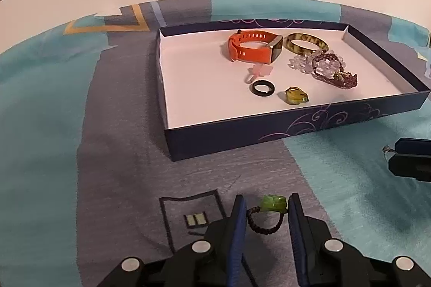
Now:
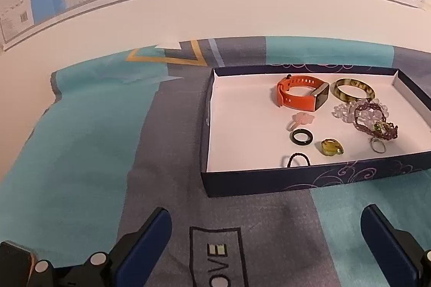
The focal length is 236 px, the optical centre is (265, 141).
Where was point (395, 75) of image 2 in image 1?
[345, 30]
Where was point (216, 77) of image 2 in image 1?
[162, 37]
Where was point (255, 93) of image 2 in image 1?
[205, 51]
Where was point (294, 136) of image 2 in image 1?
[255, 87]
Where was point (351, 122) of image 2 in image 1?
[309, 72]
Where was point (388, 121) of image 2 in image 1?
[346, 71]
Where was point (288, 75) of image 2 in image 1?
[239, 30]
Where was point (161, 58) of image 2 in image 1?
[100, 26]
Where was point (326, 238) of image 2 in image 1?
[311, 187]
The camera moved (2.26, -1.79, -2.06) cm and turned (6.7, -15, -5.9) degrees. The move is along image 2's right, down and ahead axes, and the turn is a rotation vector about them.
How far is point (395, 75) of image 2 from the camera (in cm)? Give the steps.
In image 1: (345, 30)
Lens distortion: too large to triangulate
Estimated depth ≈ 34.0 cm
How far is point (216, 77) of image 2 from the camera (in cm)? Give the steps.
In image 1: (162, 37)
Lens distortion: too large to triangulate
Estimated depth ≈ 30.9 cm
